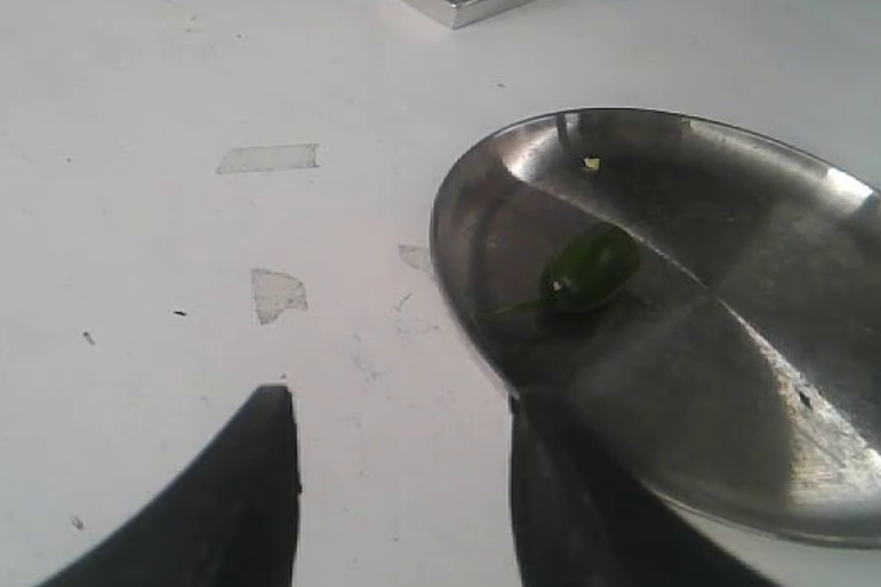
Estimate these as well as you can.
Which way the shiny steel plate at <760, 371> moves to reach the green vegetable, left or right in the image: left.
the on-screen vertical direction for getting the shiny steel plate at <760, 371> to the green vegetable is up
